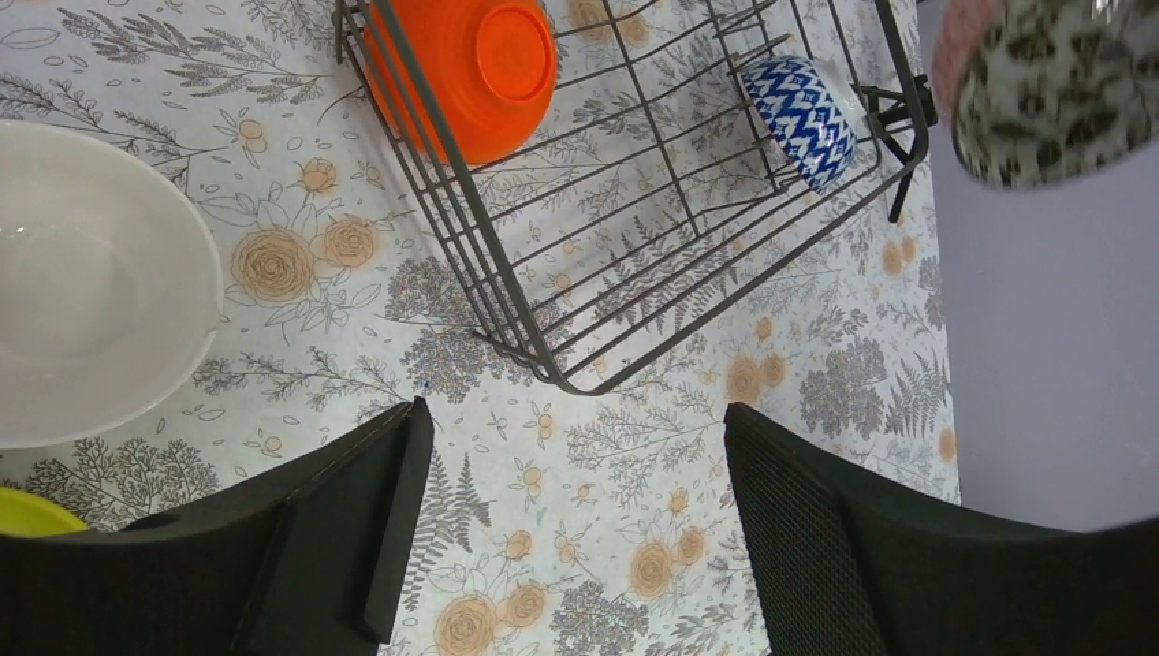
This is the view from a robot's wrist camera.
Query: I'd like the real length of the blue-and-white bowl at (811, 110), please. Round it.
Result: 0.10 m
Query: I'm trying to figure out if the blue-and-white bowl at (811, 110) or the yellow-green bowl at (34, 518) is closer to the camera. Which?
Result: the yellow-green bowl
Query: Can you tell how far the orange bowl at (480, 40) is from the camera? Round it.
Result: 0.28 m
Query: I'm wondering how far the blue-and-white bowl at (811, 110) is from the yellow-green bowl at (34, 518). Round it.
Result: 0.47 m
